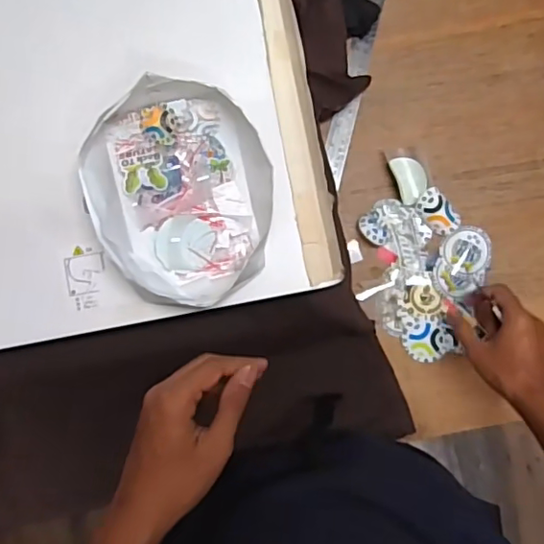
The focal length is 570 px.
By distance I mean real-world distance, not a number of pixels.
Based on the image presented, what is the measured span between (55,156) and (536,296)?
0.575 m

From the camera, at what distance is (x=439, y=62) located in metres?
0.701

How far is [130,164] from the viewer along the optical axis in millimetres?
516

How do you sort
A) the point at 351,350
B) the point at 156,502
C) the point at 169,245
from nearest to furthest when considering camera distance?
the point at 156,502, the point at 169,245, the point at 351,350

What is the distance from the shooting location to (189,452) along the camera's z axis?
42.7cm

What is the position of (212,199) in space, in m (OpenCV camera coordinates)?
(-0.056, -0.069, 0.527)

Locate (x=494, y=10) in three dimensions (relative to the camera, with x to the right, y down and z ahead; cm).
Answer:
(27.6, -32.7, 70.3)

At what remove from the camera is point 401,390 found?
70.1cm

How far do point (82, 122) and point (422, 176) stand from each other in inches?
15.60

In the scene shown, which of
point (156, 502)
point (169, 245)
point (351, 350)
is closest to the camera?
point (156, 502)

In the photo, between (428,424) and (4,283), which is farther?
(428,424)

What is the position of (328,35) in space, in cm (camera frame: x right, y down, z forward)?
(6.6, -27.9, 65.9)

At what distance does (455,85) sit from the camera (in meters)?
0.700

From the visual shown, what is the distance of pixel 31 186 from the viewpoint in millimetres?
565

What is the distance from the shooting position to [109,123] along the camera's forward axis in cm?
52.3

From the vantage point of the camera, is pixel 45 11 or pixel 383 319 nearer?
pixel 45 11

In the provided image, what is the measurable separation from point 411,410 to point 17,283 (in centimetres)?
47.3

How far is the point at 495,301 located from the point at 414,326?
0.102m

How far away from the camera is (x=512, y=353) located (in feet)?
1.912

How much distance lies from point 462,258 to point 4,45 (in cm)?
55.6

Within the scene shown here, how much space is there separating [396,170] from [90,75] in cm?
36.5

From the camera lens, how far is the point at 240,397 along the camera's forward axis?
446mm

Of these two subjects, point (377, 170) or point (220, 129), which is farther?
point (377, 170)
